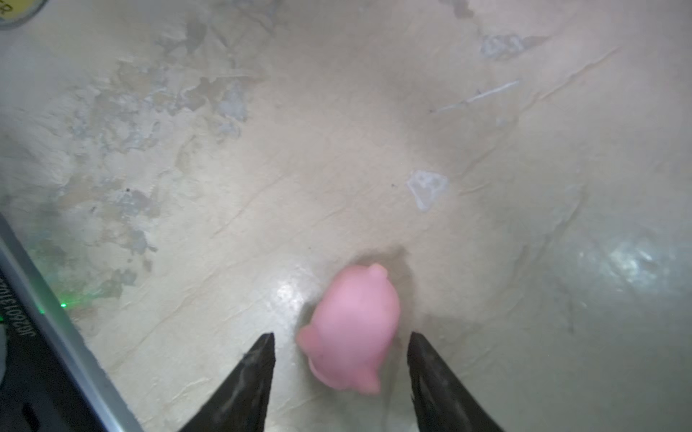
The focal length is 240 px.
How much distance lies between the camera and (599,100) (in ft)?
0.34

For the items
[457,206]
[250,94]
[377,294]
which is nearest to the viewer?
[377,294]

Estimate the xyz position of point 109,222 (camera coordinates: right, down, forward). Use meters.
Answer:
(-0.132, 0.005, 0.138)

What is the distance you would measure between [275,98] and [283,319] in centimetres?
10.4

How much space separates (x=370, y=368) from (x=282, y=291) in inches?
2.05

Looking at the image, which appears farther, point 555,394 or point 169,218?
point 169,218

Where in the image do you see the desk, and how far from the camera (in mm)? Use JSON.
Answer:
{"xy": [374, 112], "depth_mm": 118}

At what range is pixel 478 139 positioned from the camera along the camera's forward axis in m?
0.11

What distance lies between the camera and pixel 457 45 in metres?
0.12

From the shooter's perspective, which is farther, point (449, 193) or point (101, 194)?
point (101, 194)

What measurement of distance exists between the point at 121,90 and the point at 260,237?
0.410ft

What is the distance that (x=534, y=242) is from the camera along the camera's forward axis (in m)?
0.10

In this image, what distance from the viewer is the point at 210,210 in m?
0.13

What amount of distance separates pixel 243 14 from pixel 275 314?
0.501 ft

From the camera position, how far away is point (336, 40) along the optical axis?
12.6 cm

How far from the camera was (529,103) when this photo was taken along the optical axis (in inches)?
4.20

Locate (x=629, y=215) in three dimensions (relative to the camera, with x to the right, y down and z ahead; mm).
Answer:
(113, 1, 96)

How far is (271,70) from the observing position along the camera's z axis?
0.13 metres
